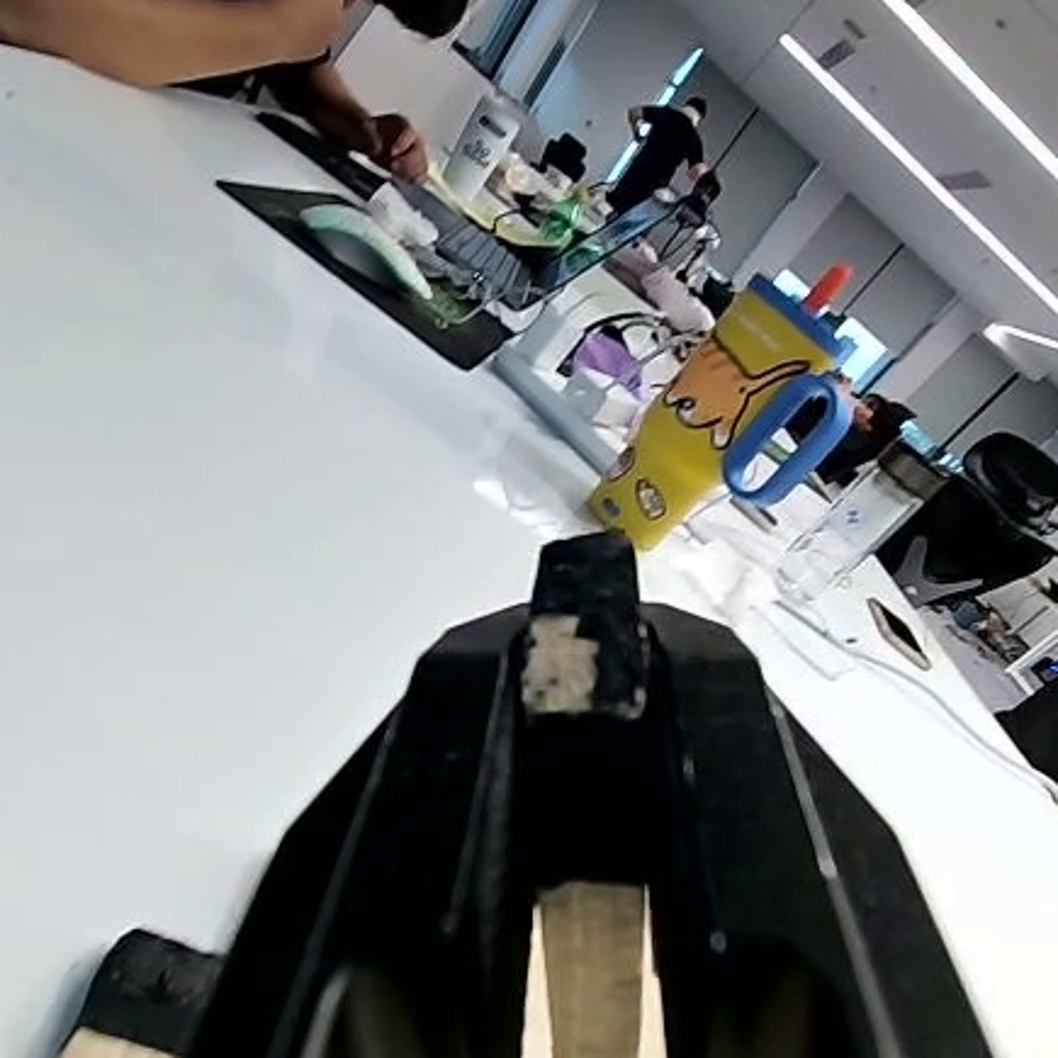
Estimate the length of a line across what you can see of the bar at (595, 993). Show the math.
Real size ≈ 1.1 cm
Edge pixels: (548, 993), (643, 993)
Size in the image = 643 − 548 = 95 px
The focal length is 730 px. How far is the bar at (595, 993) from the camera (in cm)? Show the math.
Distance from the camera = focal length × real size / size in the image = 730 × 1.1 / 95 = 8.5 cm
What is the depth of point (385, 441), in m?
0.421
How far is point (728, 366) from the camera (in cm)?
50.2
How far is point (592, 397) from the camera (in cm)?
63.4
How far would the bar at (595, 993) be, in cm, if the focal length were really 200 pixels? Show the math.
Distance from the camera = focal length × real size / size in the image = 200 × 1.1 / 95 = 2.3 cm
